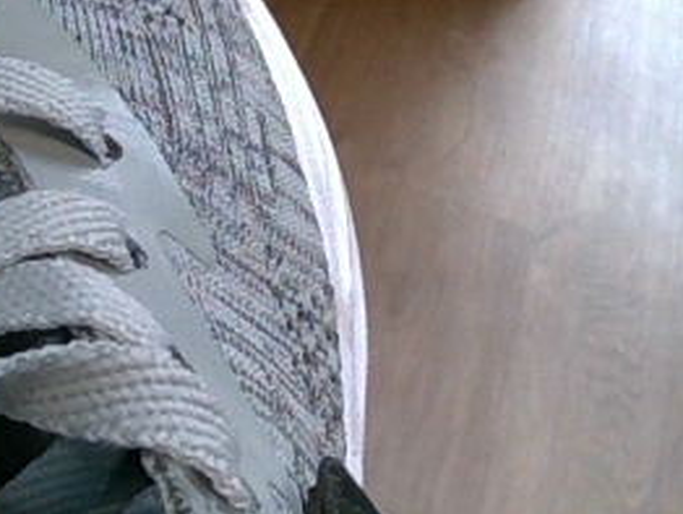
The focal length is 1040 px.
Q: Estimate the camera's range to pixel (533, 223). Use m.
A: It's roughly 0.84 m from the lens.
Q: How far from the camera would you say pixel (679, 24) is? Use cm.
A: The camera is 107 cm from pixel (679, 24).
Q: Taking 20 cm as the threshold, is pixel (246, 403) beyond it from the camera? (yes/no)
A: no
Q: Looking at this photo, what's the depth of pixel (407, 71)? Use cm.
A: I'd estimate 93 cm.
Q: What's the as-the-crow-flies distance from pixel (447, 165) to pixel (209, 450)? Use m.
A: Somewhere around 0.79 m.
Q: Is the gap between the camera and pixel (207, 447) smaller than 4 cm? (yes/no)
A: no
